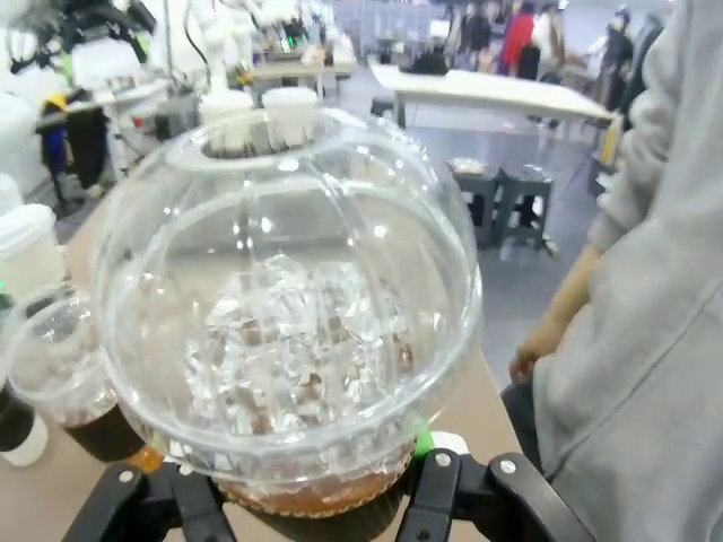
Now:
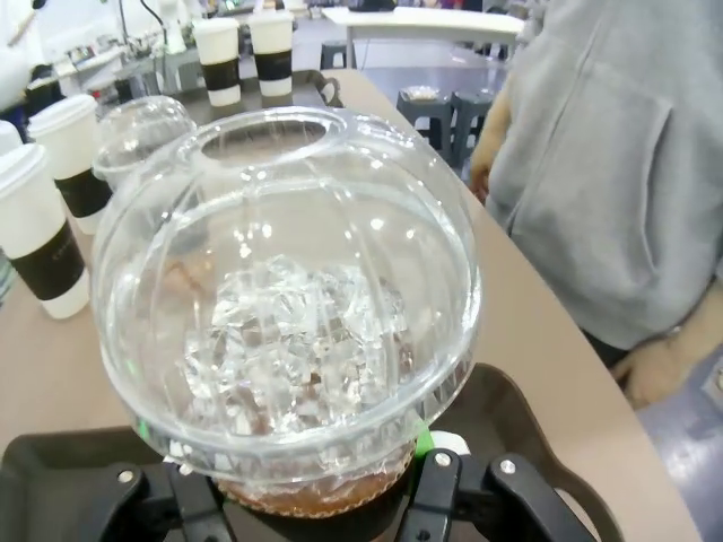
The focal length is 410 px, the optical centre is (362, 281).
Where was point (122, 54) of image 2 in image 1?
[166, 87]
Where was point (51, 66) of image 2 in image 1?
[91, 92]
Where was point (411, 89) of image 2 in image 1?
[456, 161]
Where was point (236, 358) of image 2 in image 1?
moved
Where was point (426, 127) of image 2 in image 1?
[469, 201]
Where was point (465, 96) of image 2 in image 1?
[512, 173]
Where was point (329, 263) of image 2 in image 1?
moved
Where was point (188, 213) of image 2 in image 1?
moved
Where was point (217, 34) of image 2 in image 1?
[226, 115]
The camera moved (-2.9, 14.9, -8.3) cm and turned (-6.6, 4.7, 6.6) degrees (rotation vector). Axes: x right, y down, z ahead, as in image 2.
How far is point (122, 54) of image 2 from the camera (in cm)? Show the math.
Match in image 1: (166, 87)
Lens distortion: too large to triangulate
Depth by eye ≈ 200.4 cm
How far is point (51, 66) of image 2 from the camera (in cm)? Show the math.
Match in image 1: (91, 92)
Lens distortion: too large to triangulate
Depth by eye ≈ 156.3 cm
